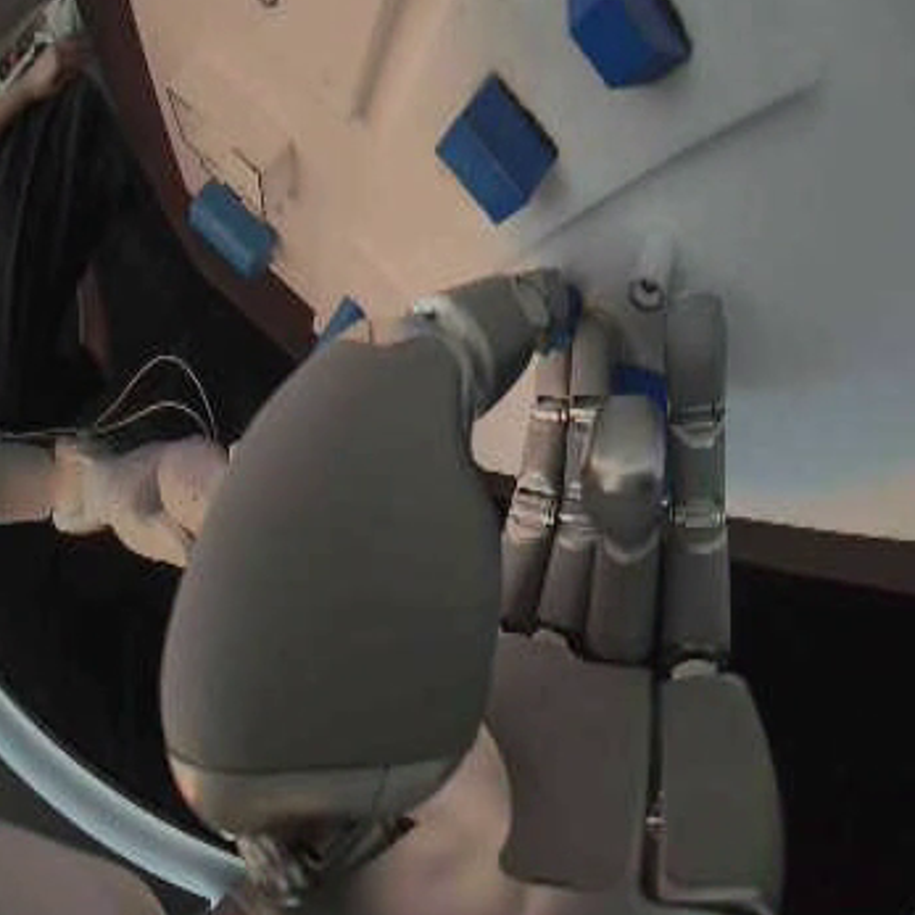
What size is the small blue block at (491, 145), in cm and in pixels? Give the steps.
Actual size ≈ 2.1 cm
Edge pixels: (462, 112), (532, 191)
Size in pixels = √((532 − 462)² + (191 − 112)²) = 106 px
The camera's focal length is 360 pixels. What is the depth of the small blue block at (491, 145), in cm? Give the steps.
Distance from the camera = focal length × actual size / size in pixels = 360 × 2.1 / 106 = 7.1 cm
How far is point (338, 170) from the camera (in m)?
0.134
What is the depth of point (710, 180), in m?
0.062
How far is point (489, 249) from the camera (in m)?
0.121
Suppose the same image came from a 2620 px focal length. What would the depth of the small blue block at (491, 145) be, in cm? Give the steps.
Distance from the camera = focal length × actual size / size in pixels = 2620 × 2.1 / 106 = 51.9 cm
